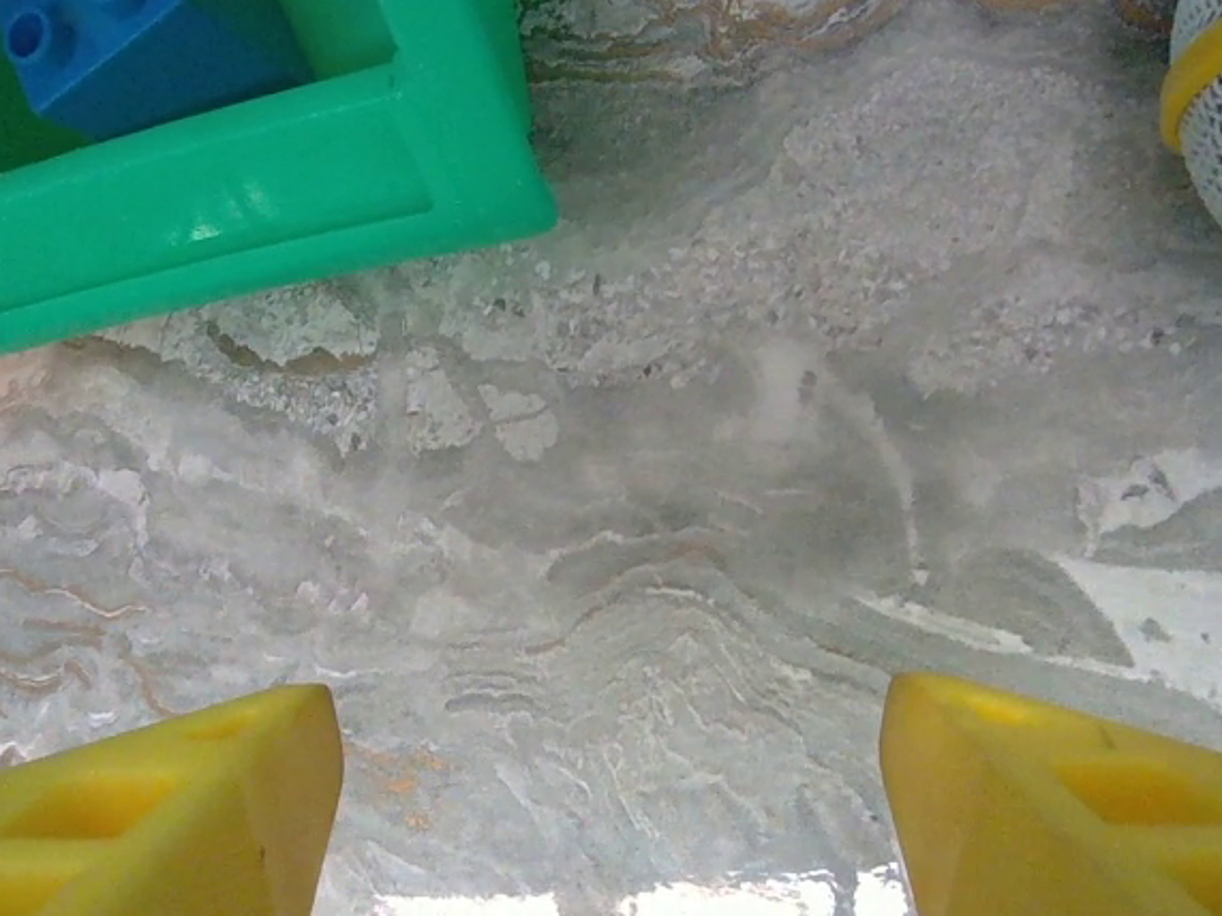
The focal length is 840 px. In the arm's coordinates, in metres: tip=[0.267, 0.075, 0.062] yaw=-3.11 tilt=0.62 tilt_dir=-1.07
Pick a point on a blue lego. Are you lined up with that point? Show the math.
Blue lego: pixel (135, 22)
Where the gripper would land if lowered vertically: (698, 642)
Offset right in the image ≈ -0.073 m
Offset up in the image ≈ 0.096 m
Image right, in the arm's axes = (cos(yaw), sin(yaw)) = (cos(-3.11), sin(-3.11)) = (-1.000, -0.032)
Image up, in the arm's axes = (-sin(yaw), cos(yaw)) = (0.032, -1.000)
Move = offset right * image right + offset up * image up = -0.073 * (-1.000, -0.032) + 0.096 * (0.032, -1.000) = (0.076, -0.094) m
New position = tip + move = (0.267, 0.075) + (0.076, -0.094) = (0.343, -0.019) m
Distance to move = sqrt(0.076^2 + (-0.094)^2) = 0.121 m
Lined up (within 0.02 m)? 0.121 >= 0.02, so no
